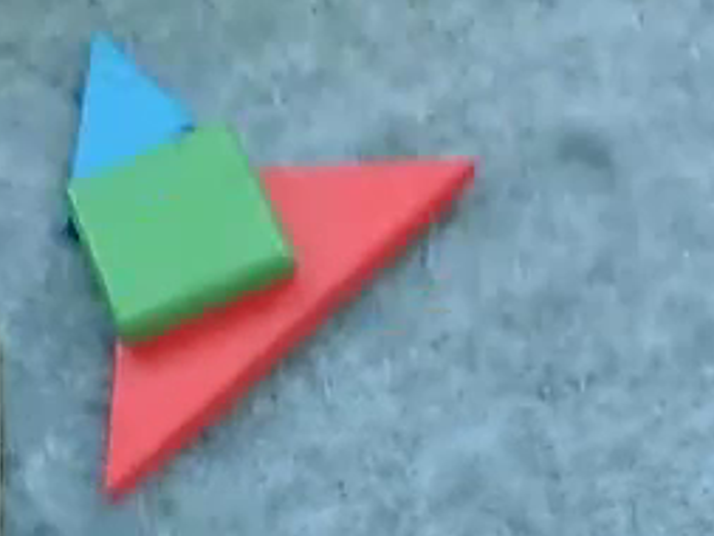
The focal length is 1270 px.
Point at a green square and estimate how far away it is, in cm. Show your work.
Location: (179, 227)
Edges: (94, 267), (263, 195)
Size in pixels = √((263 − 94)² + (267 − 195)²) = 184 px
Real size ≈ 3.4 cm
Depth = focal length × real size ÷ size in pixels = 1270 × 3.4 ÷ 184 = 23.5 cm
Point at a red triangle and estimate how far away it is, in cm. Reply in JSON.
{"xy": [354, 218], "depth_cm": 23.8}
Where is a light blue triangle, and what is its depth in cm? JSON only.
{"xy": [128, 114], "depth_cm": 25.7}
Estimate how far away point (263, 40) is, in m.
0.269
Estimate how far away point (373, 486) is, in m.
0.229
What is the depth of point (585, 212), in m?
0.242
